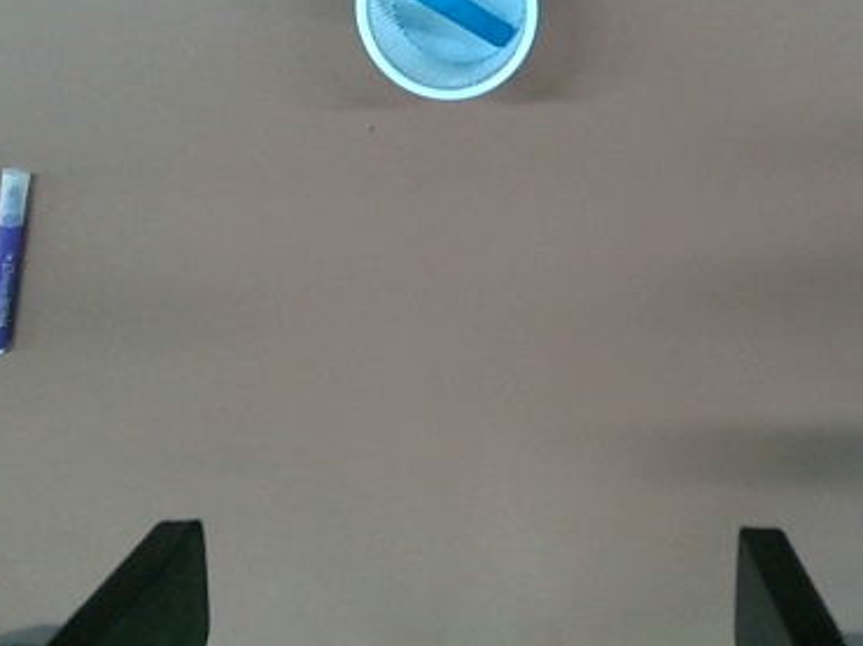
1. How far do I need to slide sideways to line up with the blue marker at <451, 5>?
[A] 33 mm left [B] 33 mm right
[A] 33 mm left
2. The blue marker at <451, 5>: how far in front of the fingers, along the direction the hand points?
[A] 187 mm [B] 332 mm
[B] 332 mm
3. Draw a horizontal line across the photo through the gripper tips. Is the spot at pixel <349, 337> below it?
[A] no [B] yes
[A] no
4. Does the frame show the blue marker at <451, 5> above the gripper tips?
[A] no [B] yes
[B] yes
